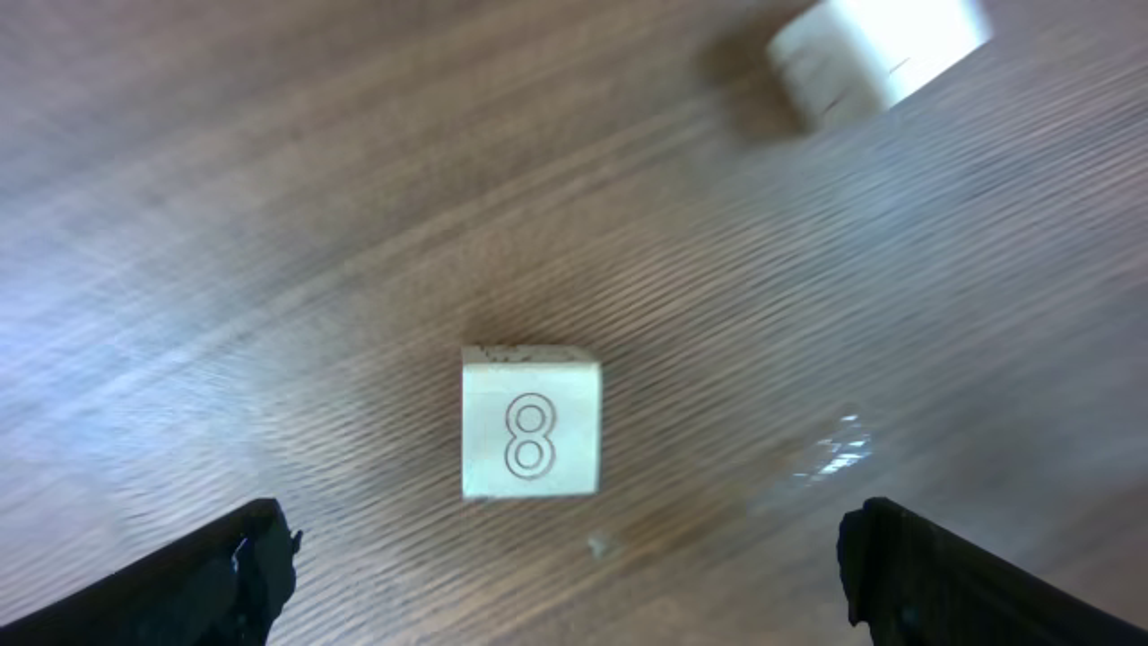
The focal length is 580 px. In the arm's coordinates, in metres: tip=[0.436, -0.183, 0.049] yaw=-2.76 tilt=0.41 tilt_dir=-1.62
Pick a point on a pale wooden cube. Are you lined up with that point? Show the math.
Pale wooden cube: at (531, 384)
Where the gripper would land: (543, 461)
Gap right in the image: about -0.003 m
Gap up in the image: about 0.017 m
Image right, in the arm's axes = (cos(yaw), sin(yaw)) = (cos(-2.76), sin(-2.76)) = (-0.928, -0.372)
Image up, in the arm's axes = (-sin(yaw), cos(yaw)) = (0.372, -0.928)
Move = gap right * image right + gap up * image up = -0.003 * (-0.928, -0.372) + 0.017 * (0.372, -0.928) = (0.009, -0.015) m
New position = tip + move = (0.436, -0.183) + (0.009, -0.015) = (0.445, -0.198) m
Length of the move = sqrt(0.009^2 + (-0.015)^2) = 0.017 m
Lined up (within 0.02 m)? 0.017 < 0.02, so yes
